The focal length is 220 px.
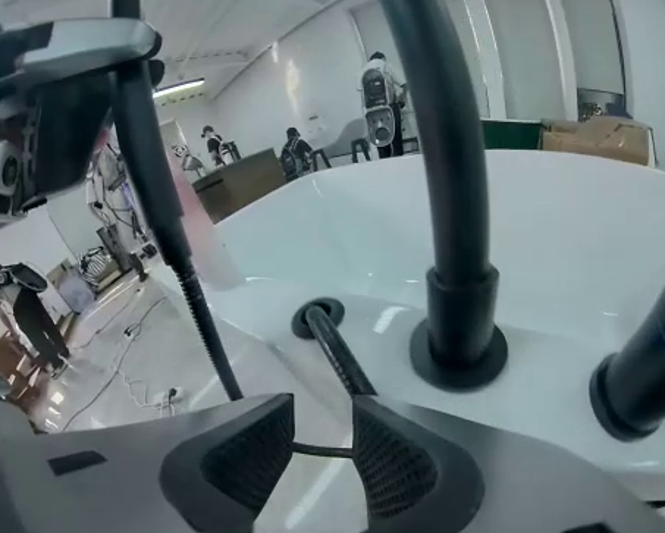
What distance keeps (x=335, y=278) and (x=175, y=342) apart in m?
1.139

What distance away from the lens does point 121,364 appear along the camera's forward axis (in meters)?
1.111

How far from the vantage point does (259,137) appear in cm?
450.6

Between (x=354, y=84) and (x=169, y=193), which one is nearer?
(x=169, y=193)

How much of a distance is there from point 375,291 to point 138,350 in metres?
1.661

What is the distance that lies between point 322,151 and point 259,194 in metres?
0.696

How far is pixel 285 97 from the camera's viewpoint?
363.9 cm

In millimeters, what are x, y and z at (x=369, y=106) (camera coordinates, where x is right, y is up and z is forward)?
(415, 1780, 2223)

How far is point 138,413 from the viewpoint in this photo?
2.454 ft

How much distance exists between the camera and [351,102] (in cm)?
313.4

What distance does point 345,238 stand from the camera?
0.929m

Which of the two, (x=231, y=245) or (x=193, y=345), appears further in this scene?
(x=193, y=345)

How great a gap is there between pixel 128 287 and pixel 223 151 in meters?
2.804

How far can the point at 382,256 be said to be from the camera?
867 mm

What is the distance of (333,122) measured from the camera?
136.98 inches

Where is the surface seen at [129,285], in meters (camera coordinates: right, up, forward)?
(-3.150, -0.227, 2.720)

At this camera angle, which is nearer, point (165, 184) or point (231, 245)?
point (165, 184)
